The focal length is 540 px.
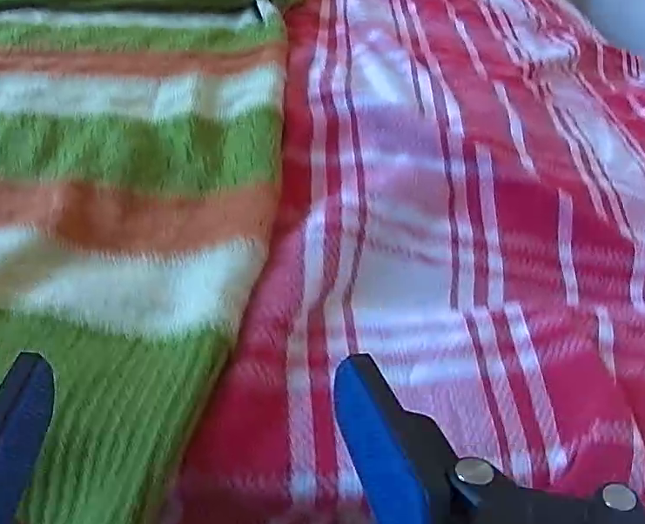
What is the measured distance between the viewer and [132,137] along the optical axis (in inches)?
9.12

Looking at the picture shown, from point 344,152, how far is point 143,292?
117mm

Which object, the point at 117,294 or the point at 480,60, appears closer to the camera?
the point at 117,294

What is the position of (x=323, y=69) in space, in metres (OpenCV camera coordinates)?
(0.004, -0.109, 0.293)

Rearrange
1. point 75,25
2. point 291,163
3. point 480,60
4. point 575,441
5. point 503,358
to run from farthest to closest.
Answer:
point 480,60
point 75,25
point 291,163
point 503,358
point 575,441

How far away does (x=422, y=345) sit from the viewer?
0.185m

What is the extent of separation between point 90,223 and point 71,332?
0.174ft

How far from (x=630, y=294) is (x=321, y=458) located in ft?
0.545

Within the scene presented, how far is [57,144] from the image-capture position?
22.2cm

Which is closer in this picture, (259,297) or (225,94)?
(259,297)

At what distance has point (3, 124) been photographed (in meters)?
0.227

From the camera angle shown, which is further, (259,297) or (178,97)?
(178,97)

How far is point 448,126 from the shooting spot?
268 mm

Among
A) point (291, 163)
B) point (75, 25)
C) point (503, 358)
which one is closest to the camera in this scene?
point (503, 358)

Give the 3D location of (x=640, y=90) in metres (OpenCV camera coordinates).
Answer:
(0.294, -0.140, 0.400)

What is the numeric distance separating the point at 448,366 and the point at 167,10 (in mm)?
313

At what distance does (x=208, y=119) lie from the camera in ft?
0.808

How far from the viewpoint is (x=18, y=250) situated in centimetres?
18.0

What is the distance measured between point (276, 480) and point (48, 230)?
0.130m

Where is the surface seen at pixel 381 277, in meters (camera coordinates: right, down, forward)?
(0.023, 0.006, 0.208)

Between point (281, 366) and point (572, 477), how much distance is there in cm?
10.3

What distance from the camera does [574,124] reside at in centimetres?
31.2

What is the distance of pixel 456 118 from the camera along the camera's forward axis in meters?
0.275
